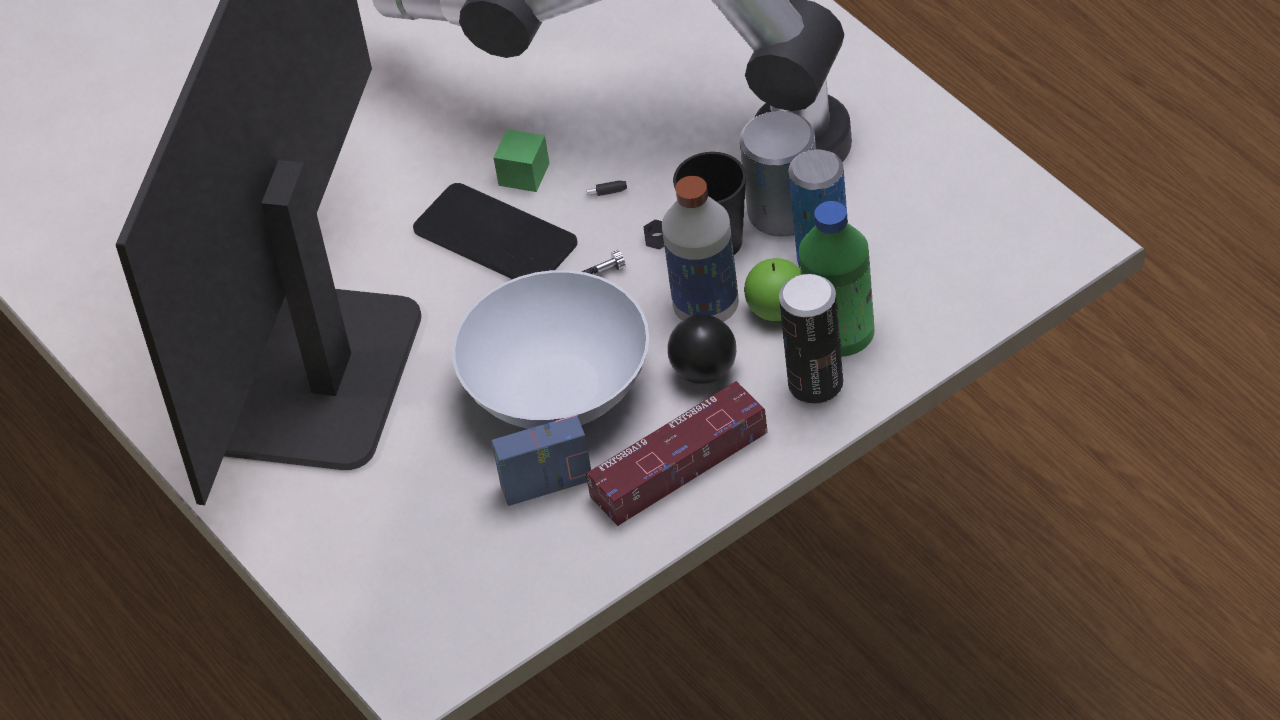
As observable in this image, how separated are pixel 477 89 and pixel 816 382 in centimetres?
57.7

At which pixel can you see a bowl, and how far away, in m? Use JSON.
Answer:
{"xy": [551, 347], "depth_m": 3.423}

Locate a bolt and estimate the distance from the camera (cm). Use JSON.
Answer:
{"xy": [609, 263], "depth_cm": 348.0}

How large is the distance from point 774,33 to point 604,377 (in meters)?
0.38

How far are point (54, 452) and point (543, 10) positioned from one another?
1.20 metres

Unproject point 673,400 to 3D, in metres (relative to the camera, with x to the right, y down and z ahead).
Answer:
(0.032, 0.039, 3.372)

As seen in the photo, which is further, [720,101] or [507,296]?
[720,101]

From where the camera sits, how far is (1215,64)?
461.0 cm

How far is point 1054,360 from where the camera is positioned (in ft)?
14.13

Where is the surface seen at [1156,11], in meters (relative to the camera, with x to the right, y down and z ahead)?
(0.690, -0.465, 4.686)

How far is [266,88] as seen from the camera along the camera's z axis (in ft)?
10.47

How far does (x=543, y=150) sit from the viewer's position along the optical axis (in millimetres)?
3569

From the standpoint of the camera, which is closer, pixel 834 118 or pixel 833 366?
pixel 833 366

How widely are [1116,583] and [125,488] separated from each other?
121.6 centimetres

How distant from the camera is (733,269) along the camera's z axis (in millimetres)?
3402

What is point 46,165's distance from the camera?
3.67 m

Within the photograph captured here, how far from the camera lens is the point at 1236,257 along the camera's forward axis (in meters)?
4.39

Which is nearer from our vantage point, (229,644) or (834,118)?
(834,118)

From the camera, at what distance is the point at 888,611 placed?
4.08 m
